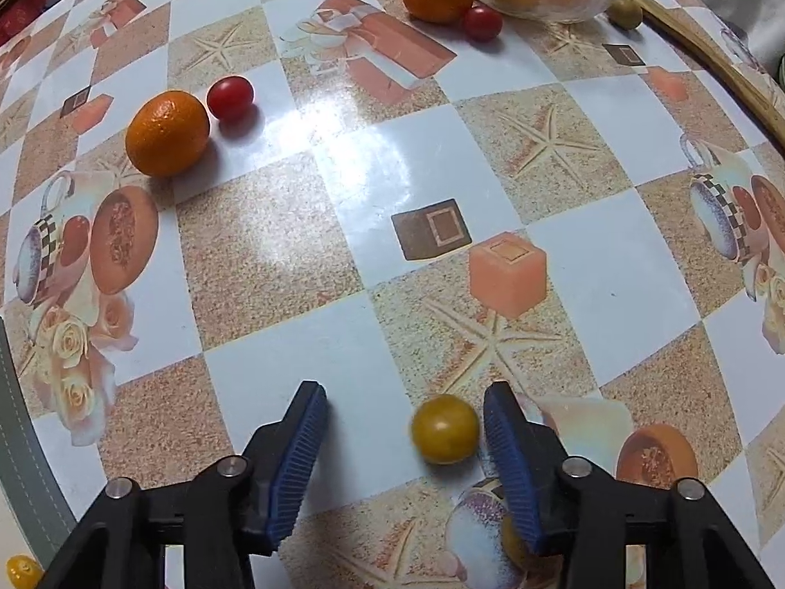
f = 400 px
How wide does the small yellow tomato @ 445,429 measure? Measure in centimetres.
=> Something like 2.2 centimetres.
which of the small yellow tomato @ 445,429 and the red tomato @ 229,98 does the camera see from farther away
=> I'd go with the red tomato.
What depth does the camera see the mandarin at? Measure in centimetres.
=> Somewhere near 12.6 centimetres.
